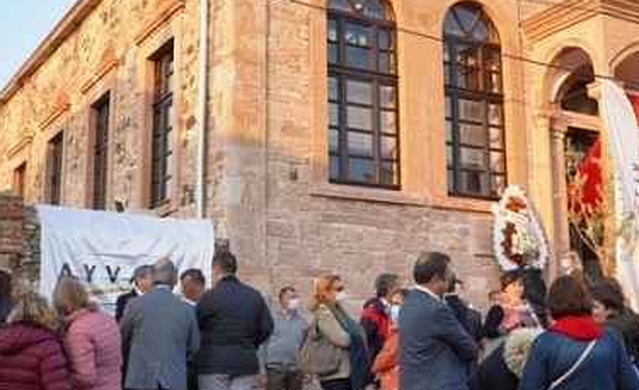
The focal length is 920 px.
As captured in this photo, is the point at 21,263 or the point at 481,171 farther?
the point at 481,171

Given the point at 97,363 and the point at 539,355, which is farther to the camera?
the point at 97,363

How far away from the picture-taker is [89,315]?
20.1 ft

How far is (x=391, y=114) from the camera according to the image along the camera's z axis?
1346 centimetres

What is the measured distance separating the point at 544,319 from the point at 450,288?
505 cm

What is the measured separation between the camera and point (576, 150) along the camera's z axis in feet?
49.8

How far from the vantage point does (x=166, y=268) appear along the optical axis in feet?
23.8

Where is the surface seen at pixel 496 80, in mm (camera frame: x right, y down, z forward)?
(2823, -1819, 14453)

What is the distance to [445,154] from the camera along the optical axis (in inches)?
535

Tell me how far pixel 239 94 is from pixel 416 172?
288 centimetres

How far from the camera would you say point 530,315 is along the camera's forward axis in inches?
325

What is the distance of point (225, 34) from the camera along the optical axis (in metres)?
12.2

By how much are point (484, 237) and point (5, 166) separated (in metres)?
15.0

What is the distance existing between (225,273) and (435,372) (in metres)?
2.71

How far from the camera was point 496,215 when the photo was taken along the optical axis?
13.5 m

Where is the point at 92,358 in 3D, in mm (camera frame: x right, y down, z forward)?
(-1439, 1042, 5943)

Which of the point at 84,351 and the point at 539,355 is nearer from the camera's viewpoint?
the point at 539,355

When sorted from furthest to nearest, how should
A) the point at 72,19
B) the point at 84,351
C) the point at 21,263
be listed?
the point at 72,19 → the point at 21,263 → the point at 84,351

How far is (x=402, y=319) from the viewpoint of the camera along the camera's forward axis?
18.6ft

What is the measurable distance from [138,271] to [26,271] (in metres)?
3.76

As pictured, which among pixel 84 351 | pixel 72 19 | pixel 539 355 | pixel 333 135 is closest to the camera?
pixel 539 355

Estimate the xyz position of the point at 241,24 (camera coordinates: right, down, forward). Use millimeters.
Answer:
(-1025, -2244, 12166)

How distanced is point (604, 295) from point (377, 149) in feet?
25.6
